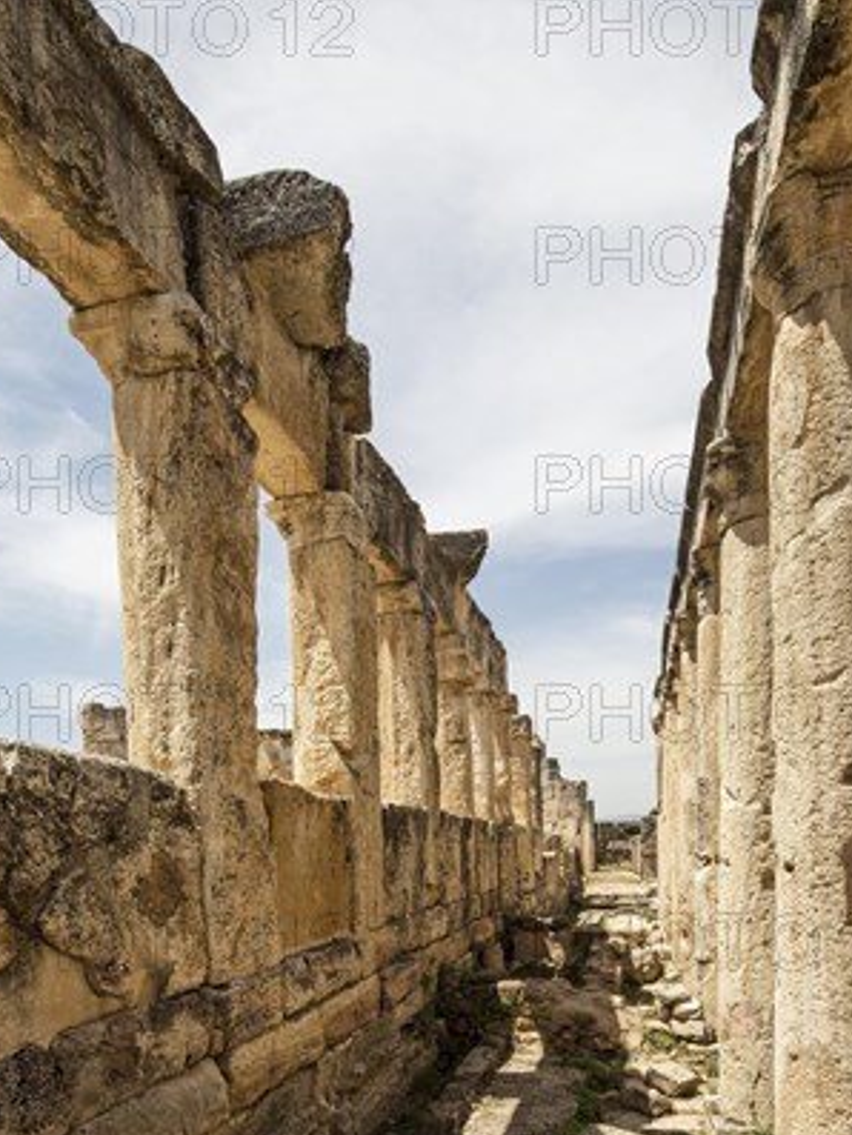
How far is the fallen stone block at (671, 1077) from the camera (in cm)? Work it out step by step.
Opposite edges: (644, 1066), (697, 1093)
Actual size ≈ 37.4 cm
Apparent size = sqrt((697 - 644)^2 + (1093 - 1066)^2) = 59 px
Focal length ≈ 1100 px
Distance from the camera = focal length * actual size / apparent size = 1100 * 37.4 / 59 = 697.3 cm
